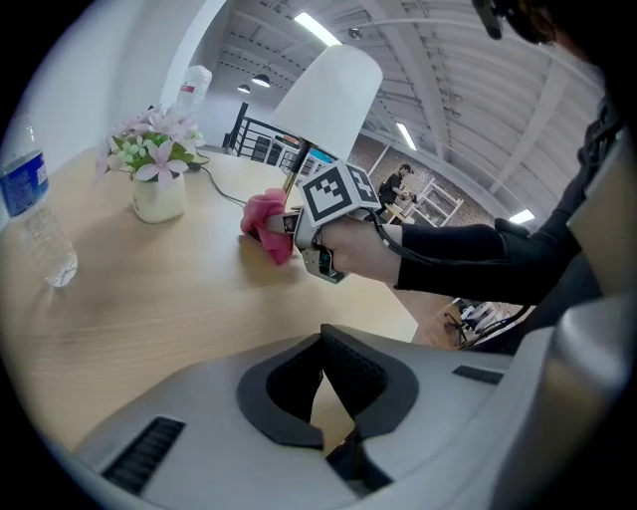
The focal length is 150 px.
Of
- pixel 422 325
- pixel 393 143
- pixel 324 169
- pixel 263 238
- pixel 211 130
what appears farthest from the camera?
pixel 393 143

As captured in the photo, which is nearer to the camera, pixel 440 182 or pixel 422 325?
pixel 422 325

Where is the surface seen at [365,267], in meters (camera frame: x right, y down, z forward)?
(0.059, 0.019, 0.185)

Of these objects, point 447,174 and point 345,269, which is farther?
point 447,174

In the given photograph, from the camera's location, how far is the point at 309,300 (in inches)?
10.11

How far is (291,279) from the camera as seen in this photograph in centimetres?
27.2

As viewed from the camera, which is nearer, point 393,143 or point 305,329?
point 305,329

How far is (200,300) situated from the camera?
163 mm

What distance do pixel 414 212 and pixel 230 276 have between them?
14.800 ft

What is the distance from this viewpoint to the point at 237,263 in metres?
0.237

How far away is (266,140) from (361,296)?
13.143 ft

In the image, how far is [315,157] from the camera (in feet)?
9.604

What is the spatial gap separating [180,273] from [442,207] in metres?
4.785

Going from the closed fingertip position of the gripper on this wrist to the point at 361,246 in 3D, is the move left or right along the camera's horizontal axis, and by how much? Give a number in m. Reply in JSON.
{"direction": "right", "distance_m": 0.043}

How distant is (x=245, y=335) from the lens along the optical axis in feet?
0.540

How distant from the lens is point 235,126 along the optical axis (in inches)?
108.89

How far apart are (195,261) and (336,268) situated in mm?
220

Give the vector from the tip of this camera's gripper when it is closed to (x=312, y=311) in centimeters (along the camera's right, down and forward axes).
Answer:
(-2.1, 4.6, 13.2)

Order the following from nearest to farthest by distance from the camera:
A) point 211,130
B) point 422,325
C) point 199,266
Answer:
point 199,266 < point 422,325 < point 211,130

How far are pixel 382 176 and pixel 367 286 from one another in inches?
190.08

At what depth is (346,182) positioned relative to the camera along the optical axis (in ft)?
0.515

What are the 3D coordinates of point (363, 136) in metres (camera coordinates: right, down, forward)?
(1.493, -3.902, 4.214)

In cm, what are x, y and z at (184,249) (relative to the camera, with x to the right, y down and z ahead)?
(-22.2, -0.5, 19.7)

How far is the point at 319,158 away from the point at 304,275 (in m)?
3.424

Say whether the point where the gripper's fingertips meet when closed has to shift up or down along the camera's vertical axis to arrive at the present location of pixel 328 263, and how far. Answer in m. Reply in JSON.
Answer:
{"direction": "up", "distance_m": 0.037}

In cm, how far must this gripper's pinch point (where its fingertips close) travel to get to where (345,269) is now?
10.2

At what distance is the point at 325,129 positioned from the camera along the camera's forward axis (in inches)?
7.83
